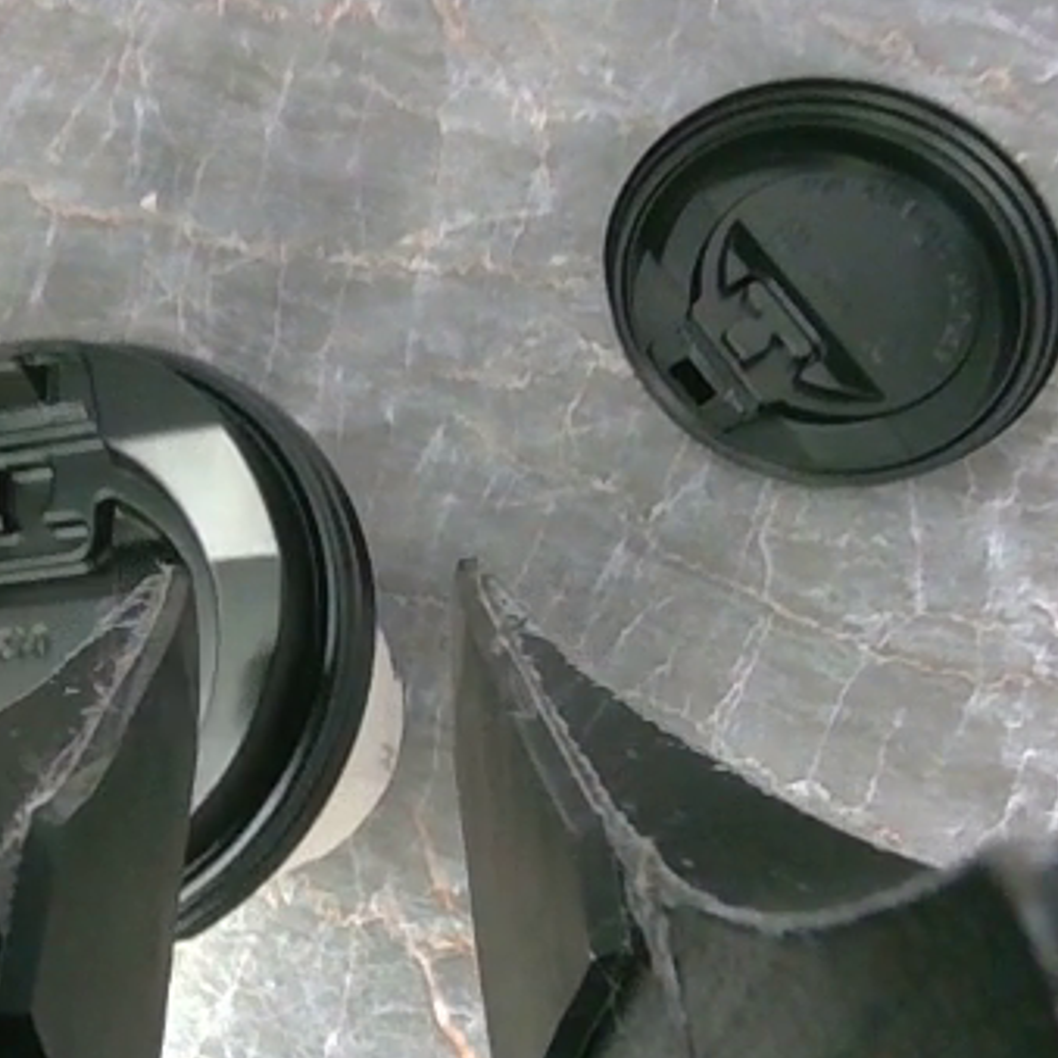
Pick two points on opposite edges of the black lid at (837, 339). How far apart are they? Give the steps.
Physical size ~ 8.8 cm
Opposite edges: (837, 82), (837, 482)
Size in the image = 482 - 82 = 400 px
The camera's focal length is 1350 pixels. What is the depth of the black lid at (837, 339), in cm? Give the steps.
Distance = focal length * physical size / size in the image = 1350 * 8.8 / 400 = 29.7 cm
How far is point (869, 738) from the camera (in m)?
0.269
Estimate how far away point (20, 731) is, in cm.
9.9
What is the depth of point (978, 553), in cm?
27.4
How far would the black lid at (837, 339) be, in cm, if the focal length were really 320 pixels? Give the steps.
Distance = focal length * physical size / size in the image = 320 * 8.8 / 400 = 7.0 cm
